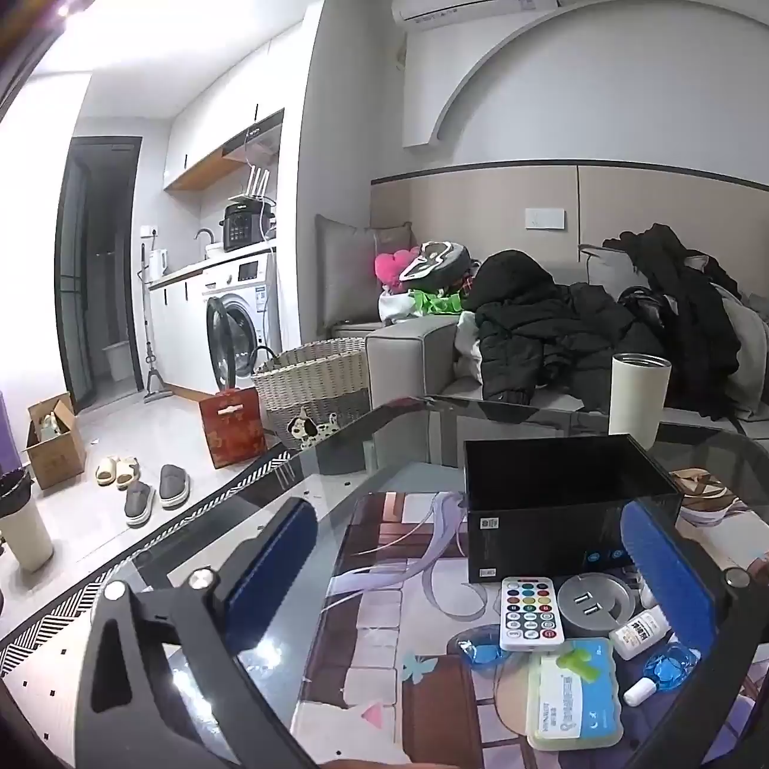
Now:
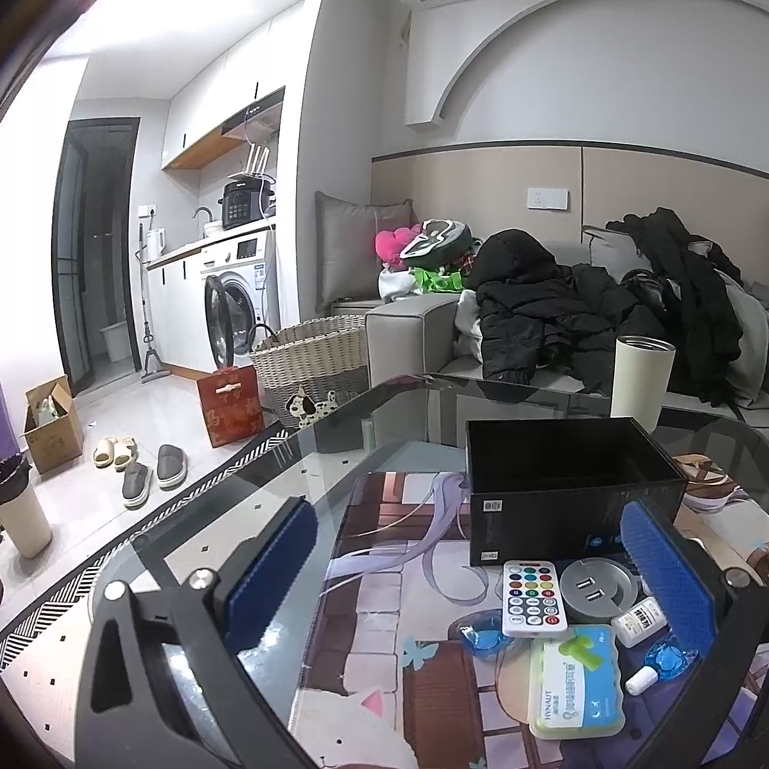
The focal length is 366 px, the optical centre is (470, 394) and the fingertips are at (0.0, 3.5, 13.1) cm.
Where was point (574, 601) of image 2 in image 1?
[572, 616]
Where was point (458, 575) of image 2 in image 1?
[457, 592]
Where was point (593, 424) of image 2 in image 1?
[591, 442]
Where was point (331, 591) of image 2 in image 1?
[333, 607]
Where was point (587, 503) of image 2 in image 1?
[583, 519]
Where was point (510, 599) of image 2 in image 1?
[508, 614]
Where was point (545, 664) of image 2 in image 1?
[543, 677]
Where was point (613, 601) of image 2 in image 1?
[610, 614]
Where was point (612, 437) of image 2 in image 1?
[609, 454]
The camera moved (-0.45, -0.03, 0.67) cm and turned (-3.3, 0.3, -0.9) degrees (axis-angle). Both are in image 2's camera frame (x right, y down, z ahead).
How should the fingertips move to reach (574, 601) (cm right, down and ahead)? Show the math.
Match in image 1: (572, 616)
Lens distortion: too large to triangulate
Depth ~ 20.9 cm
Right of the camera ~ 7.0 cm
Down from the camera ~ 13.9 cm
From the fingertips = (right, down, depth) - fingertips = (7.0, 13.9, 20.9) - (0.0, 3.5, 13.1) = (7.0, 10.4, 7.8) cm
Is that point where the fingertips would close? no
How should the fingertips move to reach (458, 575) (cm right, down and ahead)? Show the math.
Match in image 1: (457, 592)
Lens distortion: too large to triangulate
Depth ~ 25.6 cm
Right of the camera ~ -0.9 cm
Down from the camera ~ 13.9 cm
From the fingertips = (right, down, depth) - fingertips = (-0.9, 13.9, 25.6) - (0.0, 3.5, 13.1) = (-0.9, 10.4, 12.5) cm
Is that point where the fingertips would close? no
